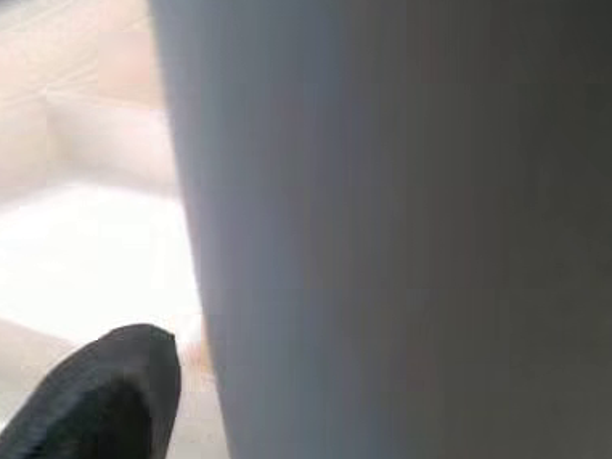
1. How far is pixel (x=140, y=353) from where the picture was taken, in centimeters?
8.4 centimeters
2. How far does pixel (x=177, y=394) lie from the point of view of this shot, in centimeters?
9.1 centimeters
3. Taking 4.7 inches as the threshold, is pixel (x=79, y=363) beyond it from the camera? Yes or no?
no
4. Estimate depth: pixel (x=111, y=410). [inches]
2.8 inches
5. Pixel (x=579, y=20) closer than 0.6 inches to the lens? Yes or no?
no
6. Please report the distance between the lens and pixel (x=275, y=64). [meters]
0.042 meters
